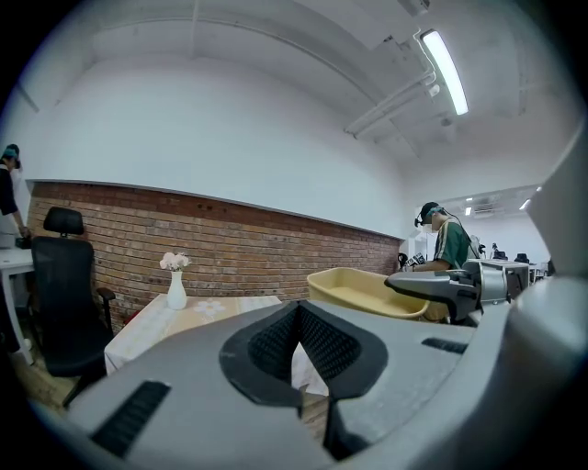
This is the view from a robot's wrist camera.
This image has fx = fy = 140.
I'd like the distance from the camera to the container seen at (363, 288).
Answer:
0.22 metres
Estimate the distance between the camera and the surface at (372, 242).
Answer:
1.99 metres
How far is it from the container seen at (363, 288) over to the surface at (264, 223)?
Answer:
1.06 metres
